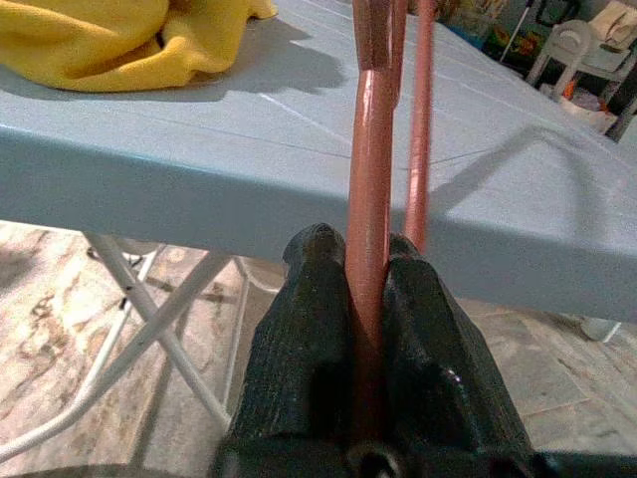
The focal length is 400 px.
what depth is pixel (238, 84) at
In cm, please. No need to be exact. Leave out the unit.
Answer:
19
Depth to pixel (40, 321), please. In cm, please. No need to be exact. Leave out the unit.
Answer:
88
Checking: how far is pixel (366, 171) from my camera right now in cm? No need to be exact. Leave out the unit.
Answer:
9
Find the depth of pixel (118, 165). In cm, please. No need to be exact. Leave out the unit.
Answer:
13
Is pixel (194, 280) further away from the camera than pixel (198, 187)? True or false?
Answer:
true
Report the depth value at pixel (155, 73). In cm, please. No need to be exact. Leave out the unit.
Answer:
17
